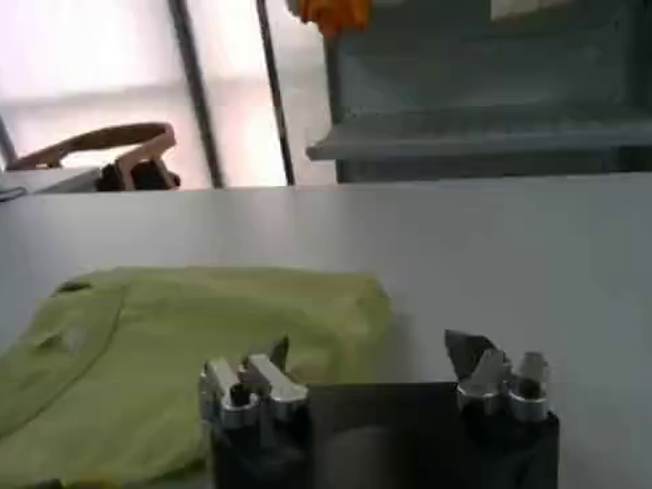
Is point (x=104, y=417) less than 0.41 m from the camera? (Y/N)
Y
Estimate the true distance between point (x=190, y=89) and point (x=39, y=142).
1.01 m
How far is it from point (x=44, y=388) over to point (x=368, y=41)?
1.39 m
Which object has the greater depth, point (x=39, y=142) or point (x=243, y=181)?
point (x=39, y=142)
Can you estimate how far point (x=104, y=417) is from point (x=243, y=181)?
1.86 m
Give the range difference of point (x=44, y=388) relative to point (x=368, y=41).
-1.12 m
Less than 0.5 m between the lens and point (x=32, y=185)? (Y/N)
N
